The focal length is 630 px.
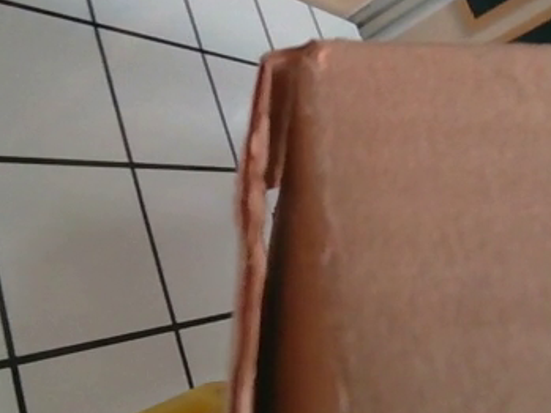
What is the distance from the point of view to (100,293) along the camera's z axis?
321 mm

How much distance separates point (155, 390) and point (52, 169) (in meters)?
0.129

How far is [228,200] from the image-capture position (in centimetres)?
43.0

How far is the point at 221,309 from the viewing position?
385mm

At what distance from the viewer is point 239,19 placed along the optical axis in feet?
1.752

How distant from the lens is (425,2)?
733 millimetres

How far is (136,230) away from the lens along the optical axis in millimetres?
357

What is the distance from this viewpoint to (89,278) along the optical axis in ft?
1.050

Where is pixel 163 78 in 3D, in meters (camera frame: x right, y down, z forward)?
(-0.078, -0.089, 0.426)

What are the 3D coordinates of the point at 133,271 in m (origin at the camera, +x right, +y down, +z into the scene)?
(-0.079, 0.036, 0.343)

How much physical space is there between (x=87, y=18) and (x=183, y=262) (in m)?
0.169

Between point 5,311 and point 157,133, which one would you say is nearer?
point 5,311

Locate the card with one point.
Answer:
(493, 314)

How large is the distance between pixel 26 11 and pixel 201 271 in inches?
7.34

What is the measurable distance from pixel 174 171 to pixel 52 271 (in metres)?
0.119

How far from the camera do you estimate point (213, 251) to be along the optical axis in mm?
400
